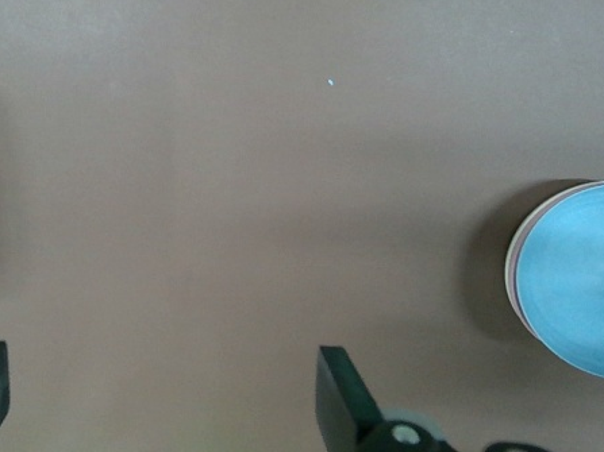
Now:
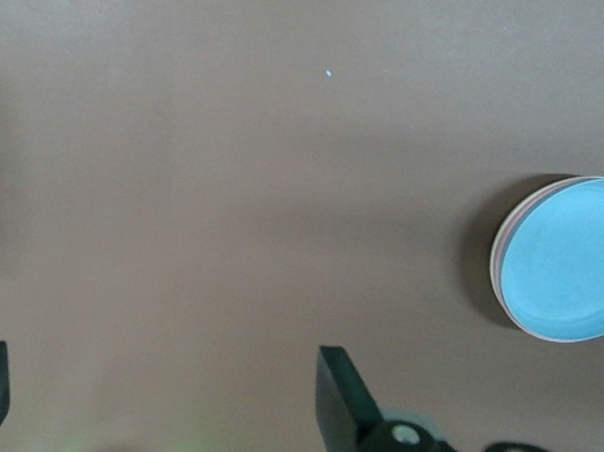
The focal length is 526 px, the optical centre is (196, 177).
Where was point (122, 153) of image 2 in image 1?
[123, 168]
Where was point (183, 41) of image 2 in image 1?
[181, 54]
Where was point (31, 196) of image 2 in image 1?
[34, 213]
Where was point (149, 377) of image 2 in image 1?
[157, 395]
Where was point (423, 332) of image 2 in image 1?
[437, 345]
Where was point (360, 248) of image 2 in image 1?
[368, 260]
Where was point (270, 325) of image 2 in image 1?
[279, 341]
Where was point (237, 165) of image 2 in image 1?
[240, 178]
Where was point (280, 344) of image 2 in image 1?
[289, 360]
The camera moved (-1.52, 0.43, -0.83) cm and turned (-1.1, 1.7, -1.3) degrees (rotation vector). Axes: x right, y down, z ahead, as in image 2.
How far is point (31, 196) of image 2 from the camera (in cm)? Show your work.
Same point in image 1: (34, 213)
Lens distortion: small
Corrected for the turn = (34, 213) rotated by (1.1, -1.7, 1.3) degrees = (16, 199)
Parallax in x = 16 - 31 = -15 px
Pixels from centre = 16 - 196 = -180 px
Depth = (focal length * move right - pixels from centre * move ahead) / parallax = (526 * (-1.52) - (-180) * (-0.83)) / (-15) = (-799.52 - 149.4) / (-15) = -948.92 / (-15) = 63.3 cm
